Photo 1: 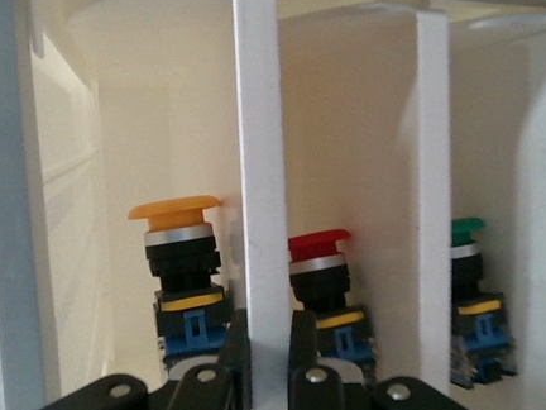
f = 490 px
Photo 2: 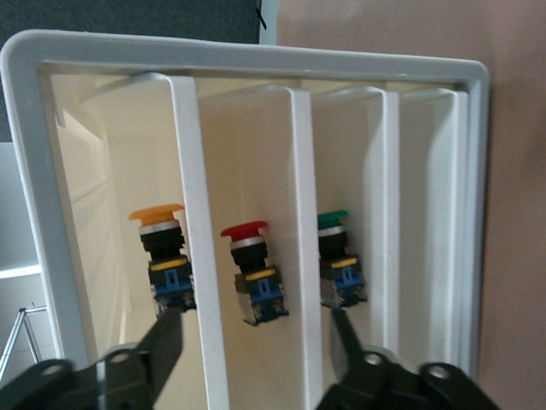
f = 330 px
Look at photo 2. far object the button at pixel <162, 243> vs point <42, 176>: the button at pixel <162, 243>
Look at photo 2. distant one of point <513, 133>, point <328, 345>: point <328, 345>
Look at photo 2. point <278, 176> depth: 0.226 m
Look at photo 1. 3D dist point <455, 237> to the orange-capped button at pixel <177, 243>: 0.132 m
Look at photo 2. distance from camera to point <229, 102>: 0.217 m
